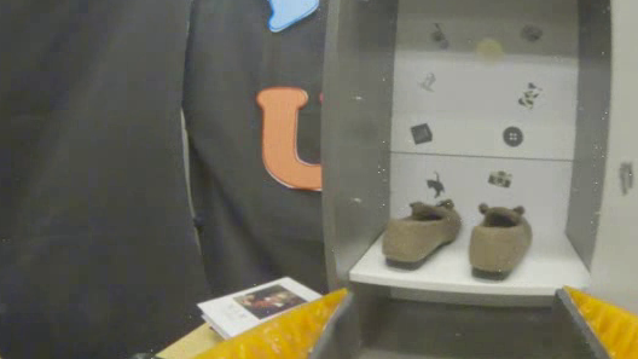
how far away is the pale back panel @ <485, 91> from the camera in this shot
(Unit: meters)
Around 0.645m.
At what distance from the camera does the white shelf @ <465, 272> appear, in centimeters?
Around 52.5cm.
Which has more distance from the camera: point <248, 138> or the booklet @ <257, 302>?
Point <248, 138>.
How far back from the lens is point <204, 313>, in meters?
Around 0.773m.
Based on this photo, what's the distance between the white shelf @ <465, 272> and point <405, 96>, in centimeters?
Around 38.9cm.
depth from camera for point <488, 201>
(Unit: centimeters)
Around 67.6cm.
